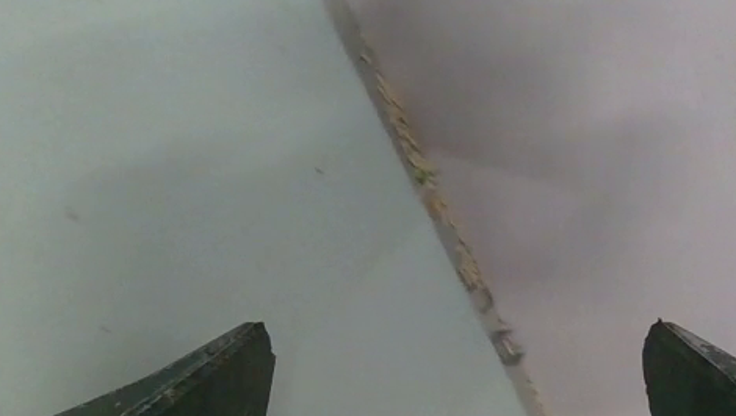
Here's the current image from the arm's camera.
Need to know the nearer one: the spot at (x=544, y=358) or the spot at (x=343, y=225).
The spot at (x=343, y=225).
Okay, the spot at (x=306, y=169) versus the spot at (x=102, y=50): which one's closer to the camera?
The spot at (x=102, y=50).
The spot at (x=171, y=299) — depth?
15.6 centimetres.
Quick sanity check: the spot at (x=381, y=379) more than 10 centimetres out from the camera? (yes/no)
Yes.
